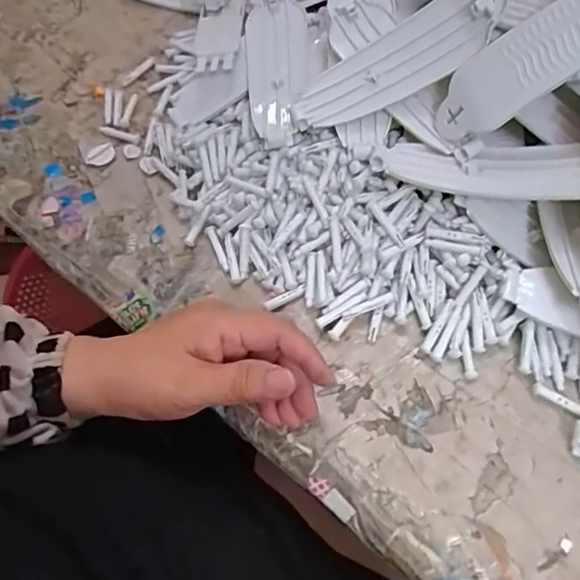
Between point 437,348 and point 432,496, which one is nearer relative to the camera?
point 432,496

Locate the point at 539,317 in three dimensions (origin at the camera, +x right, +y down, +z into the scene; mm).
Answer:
(162, 18, 355)

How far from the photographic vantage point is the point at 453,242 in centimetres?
36.6

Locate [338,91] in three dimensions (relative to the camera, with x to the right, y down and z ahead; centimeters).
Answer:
(3.6, -14.8, 39.9)

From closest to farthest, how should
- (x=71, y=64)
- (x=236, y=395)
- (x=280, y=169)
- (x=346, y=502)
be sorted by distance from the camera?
(x=236, y=395) → (x=346, y=502) → (x=280, y=169) → (x=71, y=64)

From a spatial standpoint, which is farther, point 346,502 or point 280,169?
point 280,169

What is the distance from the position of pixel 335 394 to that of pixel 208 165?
0.20 meters

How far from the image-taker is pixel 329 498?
1.085 ft

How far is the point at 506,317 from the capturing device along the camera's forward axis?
364 millimetres

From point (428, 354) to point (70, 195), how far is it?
305 millimetres

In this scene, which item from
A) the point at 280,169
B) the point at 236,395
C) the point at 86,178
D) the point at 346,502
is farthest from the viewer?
the point at 86,178

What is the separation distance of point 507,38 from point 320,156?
0.15 metres

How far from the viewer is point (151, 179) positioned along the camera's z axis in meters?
0.45

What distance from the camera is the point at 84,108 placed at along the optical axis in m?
0.50

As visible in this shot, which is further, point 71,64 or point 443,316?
point 71,64

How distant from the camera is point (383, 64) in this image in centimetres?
38.9

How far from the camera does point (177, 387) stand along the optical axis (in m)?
0.29

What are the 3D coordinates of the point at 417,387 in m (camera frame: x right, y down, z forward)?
(0.081, 0.062, 0.354)

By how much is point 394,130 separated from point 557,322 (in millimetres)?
182

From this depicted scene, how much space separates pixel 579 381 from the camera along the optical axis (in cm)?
34.9

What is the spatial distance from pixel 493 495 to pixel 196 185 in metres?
0.29

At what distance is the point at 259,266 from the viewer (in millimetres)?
395

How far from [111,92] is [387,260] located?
0.31 m
